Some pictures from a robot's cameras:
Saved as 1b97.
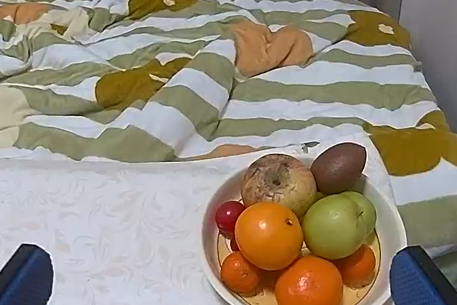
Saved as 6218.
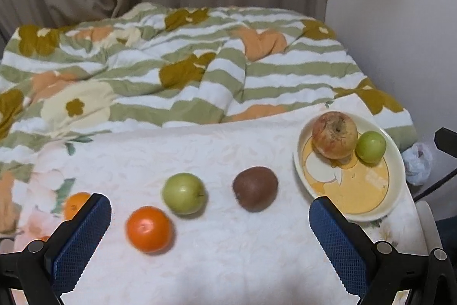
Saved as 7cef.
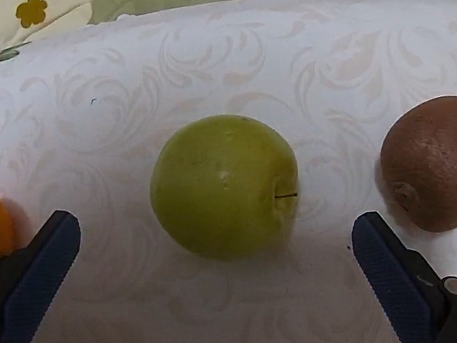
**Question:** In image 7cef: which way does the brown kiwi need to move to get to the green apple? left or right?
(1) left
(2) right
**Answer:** (1) left

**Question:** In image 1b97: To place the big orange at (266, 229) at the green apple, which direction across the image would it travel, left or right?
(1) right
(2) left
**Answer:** (1) right

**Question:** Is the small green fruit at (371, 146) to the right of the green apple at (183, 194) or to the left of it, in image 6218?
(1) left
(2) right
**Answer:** (2) right

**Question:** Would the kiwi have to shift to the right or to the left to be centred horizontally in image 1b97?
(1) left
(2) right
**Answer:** (1) left

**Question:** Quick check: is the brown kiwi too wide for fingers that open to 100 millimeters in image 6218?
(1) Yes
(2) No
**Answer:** (2) No

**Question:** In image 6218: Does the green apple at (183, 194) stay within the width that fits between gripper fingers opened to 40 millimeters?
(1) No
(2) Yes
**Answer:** (1) No

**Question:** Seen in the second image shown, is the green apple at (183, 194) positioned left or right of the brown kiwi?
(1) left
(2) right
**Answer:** (1) left

